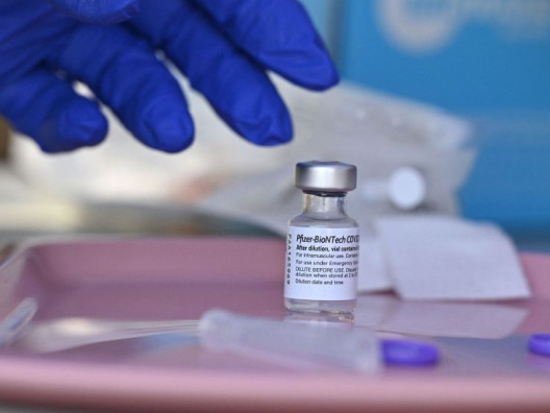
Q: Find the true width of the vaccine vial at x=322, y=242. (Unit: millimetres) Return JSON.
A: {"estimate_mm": 17}
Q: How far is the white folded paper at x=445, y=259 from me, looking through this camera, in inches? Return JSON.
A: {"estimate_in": 17.1}
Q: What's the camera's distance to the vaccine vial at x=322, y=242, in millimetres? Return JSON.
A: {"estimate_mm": 380}
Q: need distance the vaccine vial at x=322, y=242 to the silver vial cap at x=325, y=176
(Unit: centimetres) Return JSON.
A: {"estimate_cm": 1.5}
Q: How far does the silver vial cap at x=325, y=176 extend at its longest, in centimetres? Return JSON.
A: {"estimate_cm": 1.4}
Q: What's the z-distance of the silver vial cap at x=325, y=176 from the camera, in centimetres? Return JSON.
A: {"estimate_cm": 37.8}
